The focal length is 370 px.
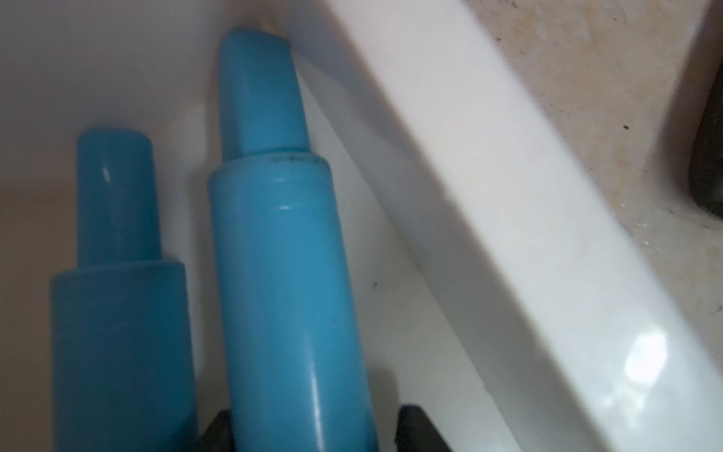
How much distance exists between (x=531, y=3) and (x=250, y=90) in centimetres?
25.4

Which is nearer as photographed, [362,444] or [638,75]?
[362,444]

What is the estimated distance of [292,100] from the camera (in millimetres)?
91

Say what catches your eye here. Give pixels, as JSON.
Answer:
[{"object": "open white drawer", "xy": [470, 177]}, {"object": "blue microphone", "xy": [282, 290]}]

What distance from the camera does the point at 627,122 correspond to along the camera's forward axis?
0.256 meters

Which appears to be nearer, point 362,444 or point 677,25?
point 362,444

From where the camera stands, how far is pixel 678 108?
25.5 centimetres

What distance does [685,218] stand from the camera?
0.251 meters

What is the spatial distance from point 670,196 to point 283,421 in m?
0.277

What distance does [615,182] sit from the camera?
25.4cm

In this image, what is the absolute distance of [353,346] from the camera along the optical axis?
0.081 meters

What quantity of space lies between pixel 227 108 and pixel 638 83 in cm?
27.5

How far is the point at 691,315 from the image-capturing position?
0.249m

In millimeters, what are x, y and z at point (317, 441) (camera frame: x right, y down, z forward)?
(-9, 39, 73)

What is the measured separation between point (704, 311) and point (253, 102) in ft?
0.954

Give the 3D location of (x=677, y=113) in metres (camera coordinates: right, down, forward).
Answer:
(0.195, -0.066, 0.255)

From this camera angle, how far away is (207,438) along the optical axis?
78mm
